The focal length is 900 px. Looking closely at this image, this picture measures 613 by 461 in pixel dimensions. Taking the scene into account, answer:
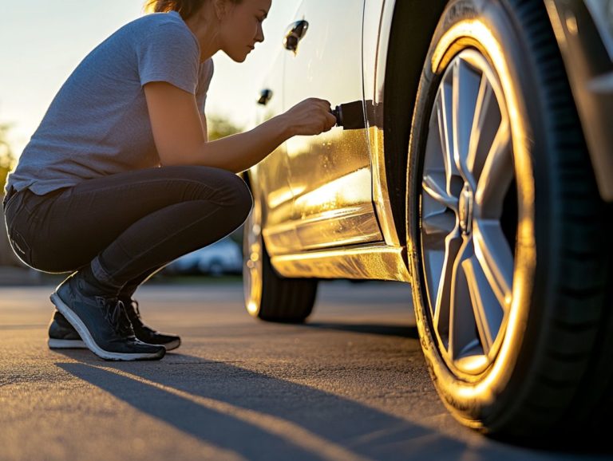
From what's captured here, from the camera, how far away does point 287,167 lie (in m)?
3.39

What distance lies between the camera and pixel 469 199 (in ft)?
5.80

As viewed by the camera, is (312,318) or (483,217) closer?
(483,217)

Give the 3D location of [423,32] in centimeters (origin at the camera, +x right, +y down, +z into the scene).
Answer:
(28, -48, 220)

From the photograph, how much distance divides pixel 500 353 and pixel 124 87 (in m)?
1.75

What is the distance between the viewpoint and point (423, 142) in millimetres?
2018

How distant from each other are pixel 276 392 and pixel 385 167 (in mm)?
622

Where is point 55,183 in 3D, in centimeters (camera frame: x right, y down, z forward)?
(-80, -15, 288)

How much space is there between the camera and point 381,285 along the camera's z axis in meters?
19.5

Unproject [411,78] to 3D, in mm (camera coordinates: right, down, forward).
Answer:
(262, -379, 2250)

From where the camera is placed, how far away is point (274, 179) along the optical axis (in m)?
3.77

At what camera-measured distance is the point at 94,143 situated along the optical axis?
2904 millimetres

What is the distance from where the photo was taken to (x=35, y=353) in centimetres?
305

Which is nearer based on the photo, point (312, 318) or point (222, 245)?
point (312, 318)

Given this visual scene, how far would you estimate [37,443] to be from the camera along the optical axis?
154 centimetres

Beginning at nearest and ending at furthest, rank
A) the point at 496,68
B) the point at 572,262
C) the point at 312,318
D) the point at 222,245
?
the point at 572,262 → the point at 496,68 → the point at 312,318 → the point at 222,245

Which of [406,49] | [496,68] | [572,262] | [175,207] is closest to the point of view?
[572,262]

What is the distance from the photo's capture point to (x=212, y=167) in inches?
111

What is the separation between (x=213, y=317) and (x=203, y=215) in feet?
9.38

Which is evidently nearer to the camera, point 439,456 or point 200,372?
point 439,456

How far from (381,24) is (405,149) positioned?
0.32 meters

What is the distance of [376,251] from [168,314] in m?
3.94

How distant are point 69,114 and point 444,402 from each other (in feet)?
5.55
